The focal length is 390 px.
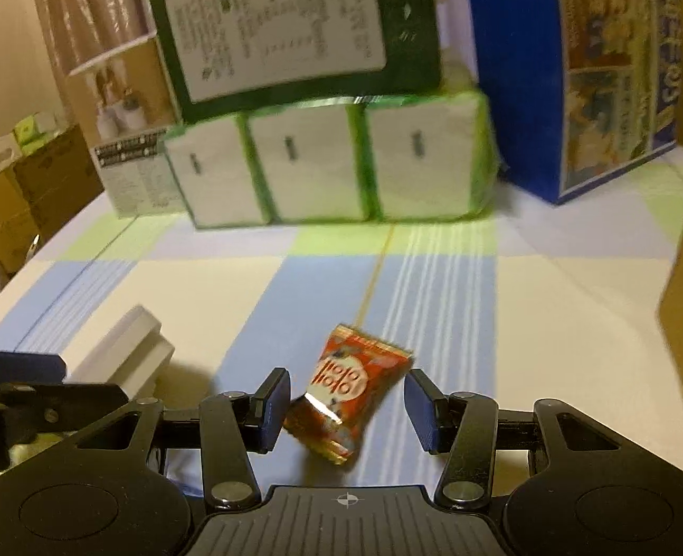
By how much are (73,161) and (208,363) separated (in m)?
1.139

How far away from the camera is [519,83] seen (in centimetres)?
25.3

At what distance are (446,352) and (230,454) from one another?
146mm

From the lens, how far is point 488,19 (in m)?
0.243

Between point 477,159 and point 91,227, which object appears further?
point 91,227

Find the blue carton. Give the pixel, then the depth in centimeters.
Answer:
[575,55], 21.0 centimeters

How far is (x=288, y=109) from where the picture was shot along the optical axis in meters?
0.256

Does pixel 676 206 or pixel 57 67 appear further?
pixel 57 67

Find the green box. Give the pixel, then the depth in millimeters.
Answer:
(294,17), 218 millimeters

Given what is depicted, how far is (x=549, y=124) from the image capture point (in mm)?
249

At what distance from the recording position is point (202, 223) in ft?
1.105

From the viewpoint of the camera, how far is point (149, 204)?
38.4cm

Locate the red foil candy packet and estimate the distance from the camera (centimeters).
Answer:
(344, 392), 15.8 centimeters

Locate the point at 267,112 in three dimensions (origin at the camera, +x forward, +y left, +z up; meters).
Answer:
(0.262, 0.053, 0.118)

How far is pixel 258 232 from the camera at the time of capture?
321 mm

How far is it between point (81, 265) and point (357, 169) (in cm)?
29.3

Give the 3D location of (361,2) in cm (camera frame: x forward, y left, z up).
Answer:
(20.4, -1.2, 17.2)

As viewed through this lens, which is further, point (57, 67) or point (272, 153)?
point (57, 67)

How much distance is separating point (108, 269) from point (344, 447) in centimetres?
28.9

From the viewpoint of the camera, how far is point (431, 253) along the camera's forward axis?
259mm
